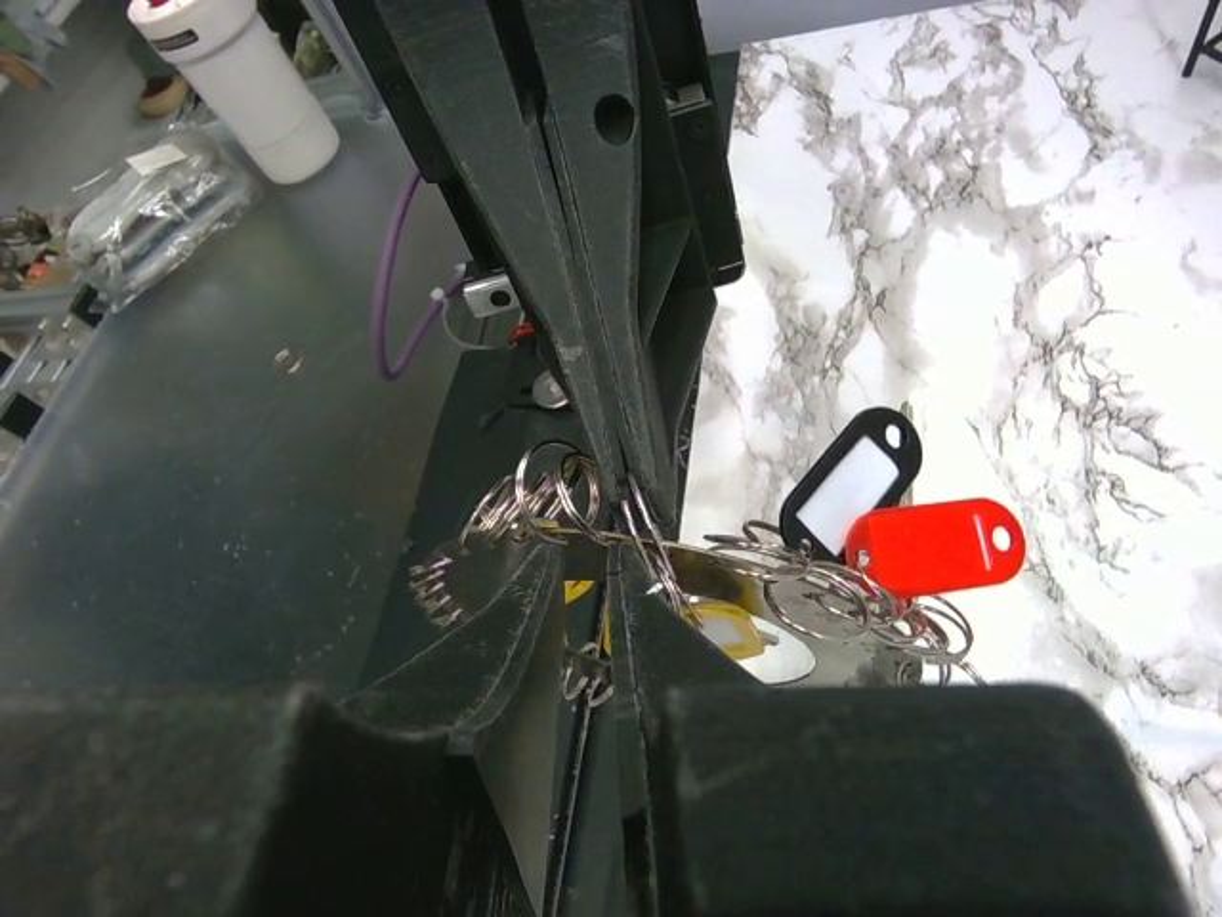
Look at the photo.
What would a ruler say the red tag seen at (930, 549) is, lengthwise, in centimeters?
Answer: 4
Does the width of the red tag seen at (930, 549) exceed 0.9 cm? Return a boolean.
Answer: true
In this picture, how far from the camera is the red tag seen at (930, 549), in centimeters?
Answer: 18
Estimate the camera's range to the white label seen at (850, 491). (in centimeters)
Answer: 19
